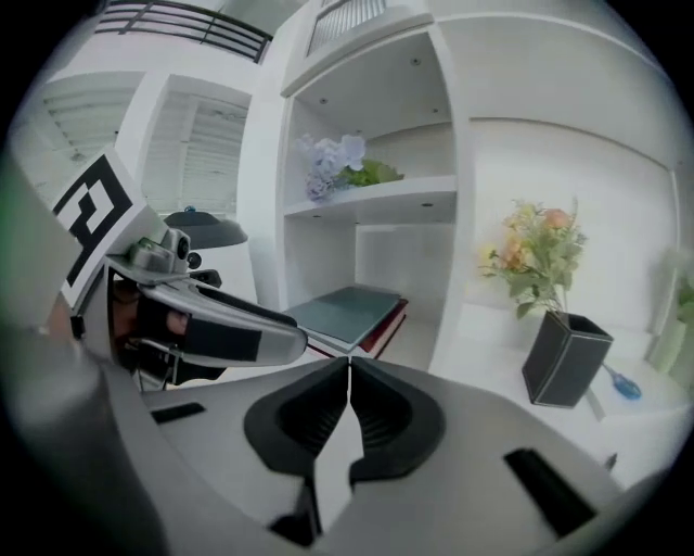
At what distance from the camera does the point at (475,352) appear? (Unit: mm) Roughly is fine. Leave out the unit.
264

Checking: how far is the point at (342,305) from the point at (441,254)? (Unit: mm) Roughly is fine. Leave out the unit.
247

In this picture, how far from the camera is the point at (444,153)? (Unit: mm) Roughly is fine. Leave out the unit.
285

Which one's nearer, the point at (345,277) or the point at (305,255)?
point at (305,255)

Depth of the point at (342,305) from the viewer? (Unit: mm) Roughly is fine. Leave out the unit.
314

